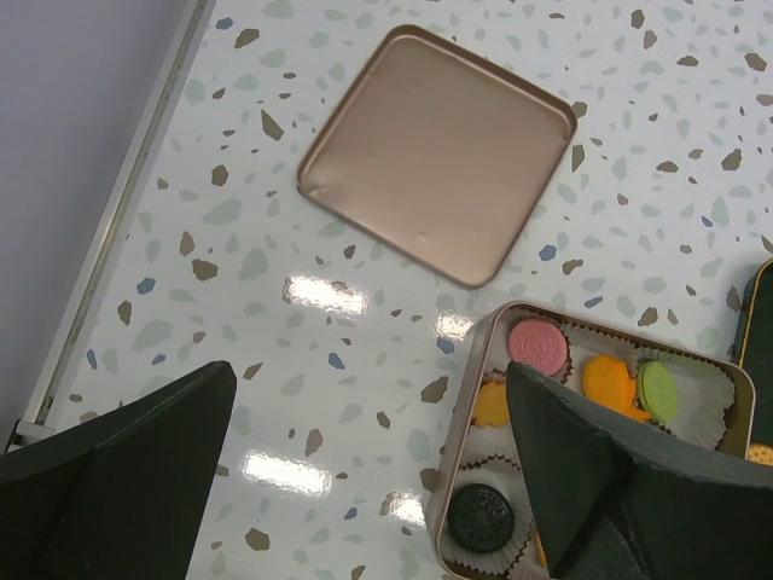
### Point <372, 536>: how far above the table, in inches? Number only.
0.0

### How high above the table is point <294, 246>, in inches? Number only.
0.0

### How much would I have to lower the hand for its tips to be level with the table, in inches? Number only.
8.8

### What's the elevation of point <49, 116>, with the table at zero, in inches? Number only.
2.0

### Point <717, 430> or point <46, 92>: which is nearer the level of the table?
point <717, 430>

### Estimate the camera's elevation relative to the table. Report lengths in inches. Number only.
14.7

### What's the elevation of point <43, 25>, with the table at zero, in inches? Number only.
3.3

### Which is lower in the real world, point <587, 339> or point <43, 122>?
point <587, 339>

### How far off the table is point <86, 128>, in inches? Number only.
0.7

